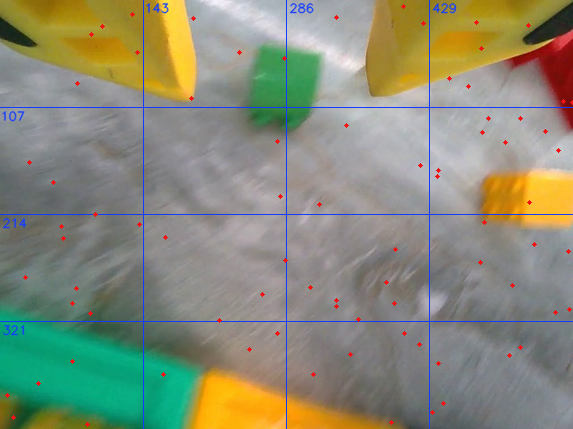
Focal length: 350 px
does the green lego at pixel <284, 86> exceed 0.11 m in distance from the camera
Yes

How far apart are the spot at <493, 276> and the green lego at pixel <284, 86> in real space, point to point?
0.193 m

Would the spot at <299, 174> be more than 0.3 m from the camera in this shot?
No

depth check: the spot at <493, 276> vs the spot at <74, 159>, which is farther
The spot at <493, 276>

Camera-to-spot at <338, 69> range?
0.206 m

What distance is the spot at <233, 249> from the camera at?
0.199 m

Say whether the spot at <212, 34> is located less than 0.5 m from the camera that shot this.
Yes

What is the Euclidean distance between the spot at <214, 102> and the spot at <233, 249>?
0.082 m

